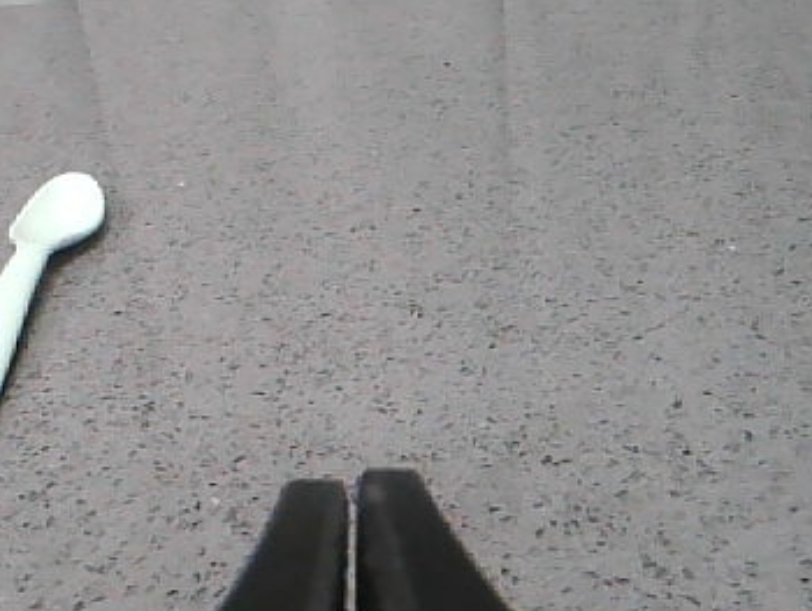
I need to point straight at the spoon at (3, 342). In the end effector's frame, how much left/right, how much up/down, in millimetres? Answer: left by 97 / down by 77
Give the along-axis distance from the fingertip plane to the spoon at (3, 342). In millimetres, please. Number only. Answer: 213
